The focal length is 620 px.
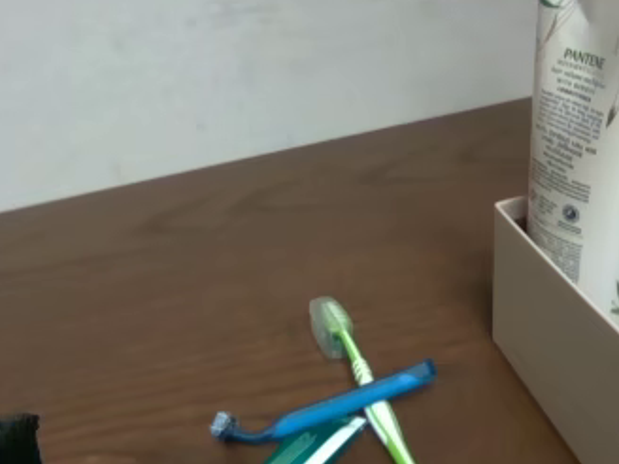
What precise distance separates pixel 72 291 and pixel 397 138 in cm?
34.0

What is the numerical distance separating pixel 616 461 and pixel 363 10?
0.555 meters

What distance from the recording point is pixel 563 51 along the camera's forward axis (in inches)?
9.71

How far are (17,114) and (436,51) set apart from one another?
1.342ft

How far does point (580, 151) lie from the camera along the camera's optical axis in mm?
246

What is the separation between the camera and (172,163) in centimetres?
62.1

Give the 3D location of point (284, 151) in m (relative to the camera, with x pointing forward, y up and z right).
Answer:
(0.634, 0.083, -0.026)

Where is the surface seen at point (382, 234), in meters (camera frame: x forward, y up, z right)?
(0.474, -0.002, 0.056)

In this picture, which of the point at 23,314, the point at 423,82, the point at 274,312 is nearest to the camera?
the point at 274,312

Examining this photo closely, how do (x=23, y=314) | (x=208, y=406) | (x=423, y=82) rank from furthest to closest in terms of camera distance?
(x=423, y=82), (x=23, y=314), (x=208, y=406)

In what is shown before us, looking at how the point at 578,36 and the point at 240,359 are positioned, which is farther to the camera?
the point at 240,359

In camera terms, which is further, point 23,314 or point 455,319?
point 23,314

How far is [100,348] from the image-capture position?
406 mm

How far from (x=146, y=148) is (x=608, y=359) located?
484 millimetres

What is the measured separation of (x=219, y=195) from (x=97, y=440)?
0.912 feet

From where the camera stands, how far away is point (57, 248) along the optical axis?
20.88 inches

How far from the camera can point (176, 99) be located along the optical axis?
589 mm

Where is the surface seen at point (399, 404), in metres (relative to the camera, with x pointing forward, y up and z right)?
(0.328, -0.092, 0.048)

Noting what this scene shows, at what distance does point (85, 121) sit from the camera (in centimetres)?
58.2

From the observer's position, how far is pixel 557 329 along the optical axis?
271 millimetres

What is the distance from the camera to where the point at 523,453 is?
29.1 cm

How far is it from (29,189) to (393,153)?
358mm

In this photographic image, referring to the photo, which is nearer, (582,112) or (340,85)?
(582,112)
